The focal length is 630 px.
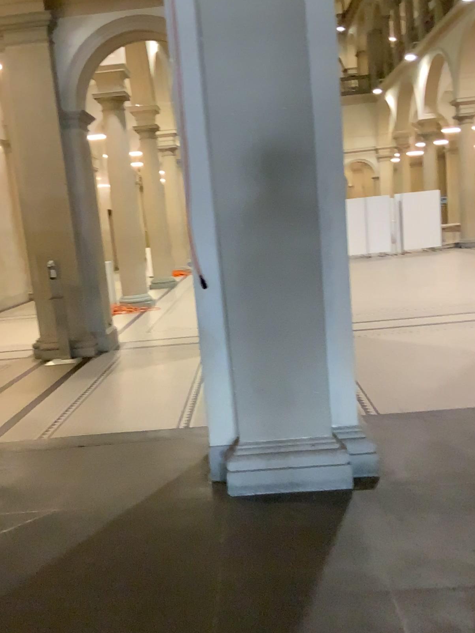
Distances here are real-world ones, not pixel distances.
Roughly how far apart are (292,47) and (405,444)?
2.52 metres

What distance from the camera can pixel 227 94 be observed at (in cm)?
340

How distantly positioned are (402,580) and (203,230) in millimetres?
2057

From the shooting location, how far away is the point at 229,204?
3.48 meters

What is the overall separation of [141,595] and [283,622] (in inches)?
25.5

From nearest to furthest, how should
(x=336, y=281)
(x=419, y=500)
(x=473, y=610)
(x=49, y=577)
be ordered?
(x=473, y=610)
(x=49, y=577)
(x=419, y=500)
(x=336, y=281)

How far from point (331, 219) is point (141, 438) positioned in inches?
87.5

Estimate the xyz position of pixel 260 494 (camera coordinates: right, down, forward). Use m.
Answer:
(0.13, 1.01, 3.57)

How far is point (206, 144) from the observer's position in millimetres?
3503

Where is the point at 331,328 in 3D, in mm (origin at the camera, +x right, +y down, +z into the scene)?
(543, 72, 3684)

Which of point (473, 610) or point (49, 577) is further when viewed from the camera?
point (49, 577)

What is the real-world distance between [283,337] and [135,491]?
4.27ft

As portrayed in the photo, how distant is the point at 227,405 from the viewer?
374cm

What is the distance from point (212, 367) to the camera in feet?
12.3

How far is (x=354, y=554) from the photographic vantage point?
2889 mm

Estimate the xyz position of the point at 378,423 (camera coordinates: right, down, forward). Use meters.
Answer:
(1.01, 0.77, 4.53)

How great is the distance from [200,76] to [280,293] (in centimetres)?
126

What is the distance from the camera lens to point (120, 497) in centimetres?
371

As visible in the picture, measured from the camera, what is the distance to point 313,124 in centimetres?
346

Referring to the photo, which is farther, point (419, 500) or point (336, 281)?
point (336, 281)

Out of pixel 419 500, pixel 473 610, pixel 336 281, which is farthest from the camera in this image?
pixel 336 281

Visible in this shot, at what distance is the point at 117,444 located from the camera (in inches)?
182
